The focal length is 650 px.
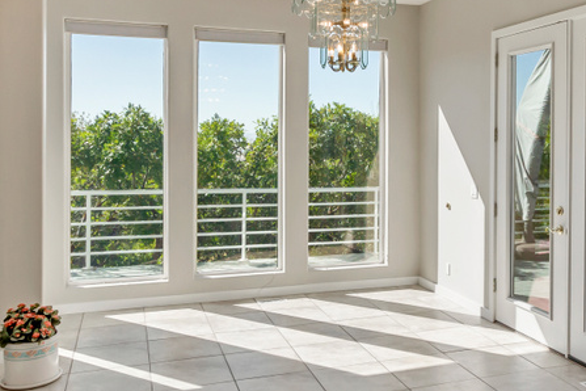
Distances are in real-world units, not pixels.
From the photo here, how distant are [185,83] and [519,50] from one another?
2707 millimetres

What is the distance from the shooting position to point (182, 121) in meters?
5.49

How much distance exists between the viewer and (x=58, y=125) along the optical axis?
526 centimetres

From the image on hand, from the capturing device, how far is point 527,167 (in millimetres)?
4408

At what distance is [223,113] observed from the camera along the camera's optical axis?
562 cm

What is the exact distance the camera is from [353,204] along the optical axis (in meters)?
6.03

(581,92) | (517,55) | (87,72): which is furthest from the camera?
(87,72)

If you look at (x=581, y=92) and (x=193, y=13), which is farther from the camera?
(x=193, y=13)

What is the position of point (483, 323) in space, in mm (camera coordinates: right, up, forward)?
(1456, -958, 4896)

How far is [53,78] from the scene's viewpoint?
521 centimetres

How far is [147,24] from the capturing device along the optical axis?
5351 millimetres

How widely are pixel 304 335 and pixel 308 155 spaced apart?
5.61 feet

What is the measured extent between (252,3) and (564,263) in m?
3.30

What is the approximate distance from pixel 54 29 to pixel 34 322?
7.83ft

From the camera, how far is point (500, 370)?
154 inches

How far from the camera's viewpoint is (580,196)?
12.4ft

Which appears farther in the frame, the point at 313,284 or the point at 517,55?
the point at 313,284

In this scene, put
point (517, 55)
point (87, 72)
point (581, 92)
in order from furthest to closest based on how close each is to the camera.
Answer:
point (87, 72) > point (517, 55) > point (581, 92)

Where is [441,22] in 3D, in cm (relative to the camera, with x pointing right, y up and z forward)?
(132, 153, 551)

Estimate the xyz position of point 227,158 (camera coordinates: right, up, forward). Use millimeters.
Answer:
(-541, 340, 5686)

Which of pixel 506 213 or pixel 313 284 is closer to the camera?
pixel 506 213

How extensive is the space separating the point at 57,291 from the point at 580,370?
388cm

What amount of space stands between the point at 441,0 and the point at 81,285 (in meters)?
3.82
